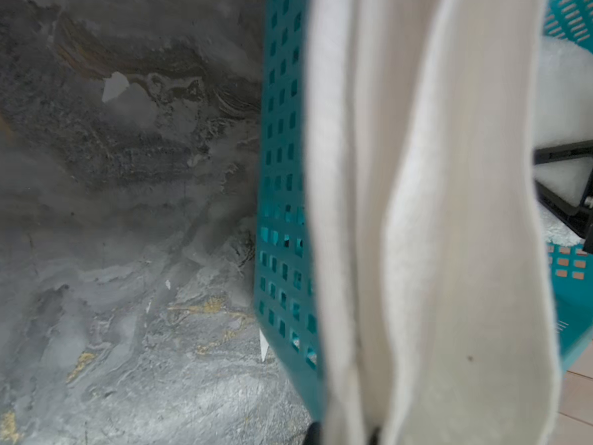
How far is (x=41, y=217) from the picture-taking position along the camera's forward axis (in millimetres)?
139

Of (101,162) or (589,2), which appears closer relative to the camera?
(101,162)

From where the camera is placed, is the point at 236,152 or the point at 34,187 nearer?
the point at 34,187

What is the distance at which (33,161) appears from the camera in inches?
5.42

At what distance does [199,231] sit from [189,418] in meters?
0.088

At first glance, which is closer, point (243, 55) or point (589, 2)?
point (243, 55)

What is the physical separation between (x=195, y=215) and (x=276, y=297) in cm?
5.5

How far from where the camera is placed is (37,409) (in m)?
0.140

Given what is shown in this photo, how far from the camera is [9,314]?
13.5cm

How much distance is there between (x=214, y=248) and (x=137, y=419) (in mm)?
79

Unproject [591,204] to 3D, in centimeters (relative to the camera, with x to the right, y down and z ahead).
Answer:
(20.2, -1.2, 20.3)

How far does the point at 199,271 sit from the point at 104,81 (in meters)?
0.082

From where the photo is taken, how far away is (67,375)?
14.4 centimetres

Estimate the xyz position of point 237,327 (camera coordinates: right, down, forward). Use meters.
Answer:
(-0.030, 0.053, 0.184)

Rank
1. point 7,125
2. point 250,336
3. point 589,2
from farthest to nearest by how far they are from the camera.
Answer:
1. point 589,2
2. point 250,336
3. point 7,125

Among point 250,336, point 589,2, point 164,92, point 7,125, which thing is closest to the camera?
point 7,125

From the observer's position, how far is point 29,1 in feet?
0.447

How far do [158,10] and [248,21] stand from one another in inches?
1.64

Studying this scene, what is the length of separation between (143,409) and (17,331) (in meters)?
0.058

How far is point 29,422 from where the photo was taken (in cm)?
13.8

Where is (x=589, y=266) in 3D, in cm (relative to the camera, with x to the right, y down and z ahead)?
(26.4, 3.6, 26.3)

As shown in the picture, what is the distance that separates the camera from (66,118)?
0.467 ft

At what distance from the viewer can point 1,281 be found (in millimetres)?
134
